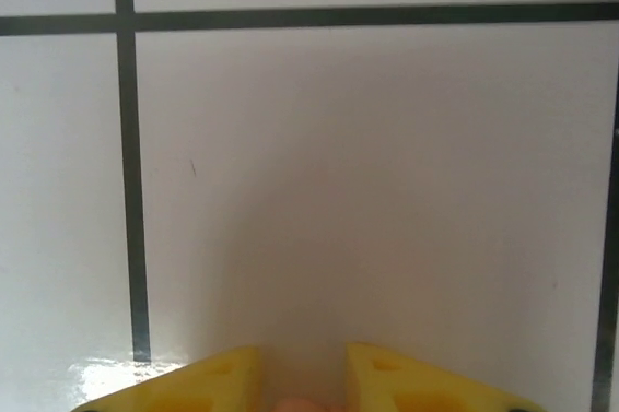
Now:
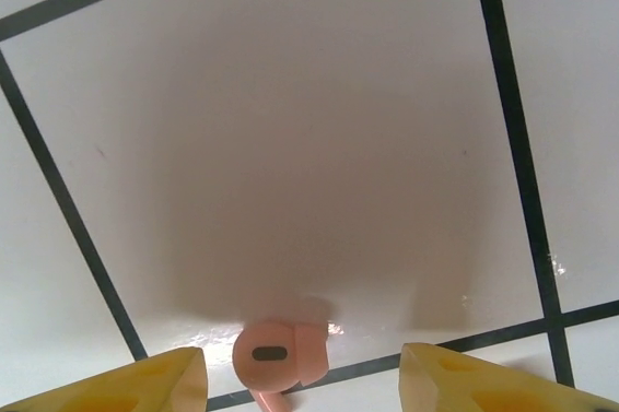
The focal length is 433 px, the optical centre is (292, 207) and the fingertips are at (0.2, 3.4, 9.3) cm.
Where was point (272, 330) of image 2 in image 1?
[310, 409]
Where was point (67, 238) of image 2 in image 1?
[119, 243]
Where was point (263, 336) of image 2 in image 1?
out of view
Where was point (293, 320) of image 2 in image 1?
[329, 402]
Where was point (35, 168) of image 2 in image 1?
[117, 163]
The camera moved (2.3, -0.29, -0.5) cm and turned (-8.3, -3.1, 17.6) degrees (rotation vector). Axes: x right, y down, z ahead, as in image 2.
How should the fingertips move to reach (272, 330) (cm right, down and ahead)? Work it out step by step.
Match in image 1: (310, 409)
Lens distortion: small
With the camera's turn undone = (310, 409) rotated by (8.3, 3.1, -17.6) degrees = (380, 322)
Disparity in x = 380 - 272 = 108 px
Pixels from centre = 380 - 292 = 88 px
Depth = (focal length · move right - pixels from centre · move ahead) / disparity = (433 · 2.3 - 88 · (-0.5)) / 108 = (995.9 - (-44)) / 108 = 1039.9 / 108 = 9.6 cm
Right of the camera = (x - centre x) · depth / focal length = (272 - 292) · 9.6 / 433 = -0.4 cm
Down from the camera = (y - centre y) · depth / focal length = (330 - 207) · 9.6 / 433 = 2.7 cm
Offset = (right, down, depth) - fingertips = (-0.4, 2.7, 9.6) - (0.2, 3.4, 9.3) = (-0.6, -0.7, 0.3) cm
Between the fingers? maybe
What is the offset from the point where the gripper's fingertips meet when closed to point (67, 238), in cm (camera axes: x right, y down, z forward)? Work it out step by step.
Match in image 1: (119, 243)
Lens distortion: small
With the camera's turn undone = (119, 243) rotated by (8.3, 3.1, -17.6) degrees = (156, 227)
Disparity in x = 156 - 67 = 89 px
Pixels from centre = 156 - 292 = -136 px
Depth = (focal length · move right - pixels from centre · move ahead) / disparity = (433 · 2.3 - (-136) · (-0.5)) / 89 = (995.9 - 68) / 89 = 927.9 / 89 = 10.4 cm
Right of the camera = (x - centre x) · depth / focal length = (67 - 292) · 10.4 / 433 = -5.4 cm
Down from the camera = (y - centre y) · depth / focal length = (238 - 207) · 10.4 / 433 = 0.7 cm
Offset = (right, down, depth) - fingertips = (-5.4, 0.7, 10.4) - (0.2, 3.4, 9.3) = (-5.6, -2.7, 1.1) cm
Between the fingers? no
